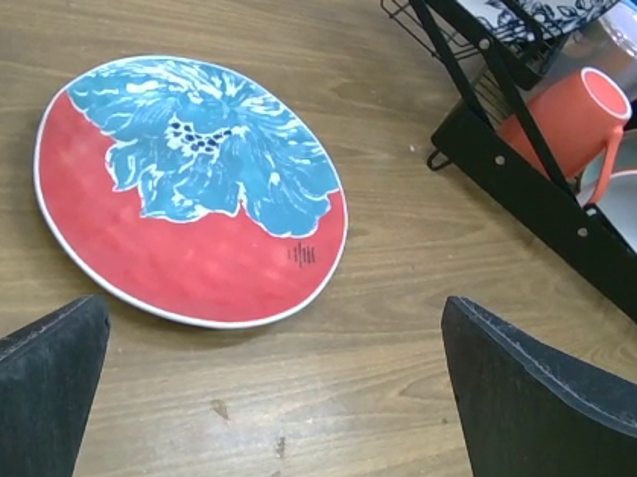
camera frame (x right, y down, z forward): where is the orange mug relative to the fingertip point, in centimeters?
[24.2, -12.0, 34.8]

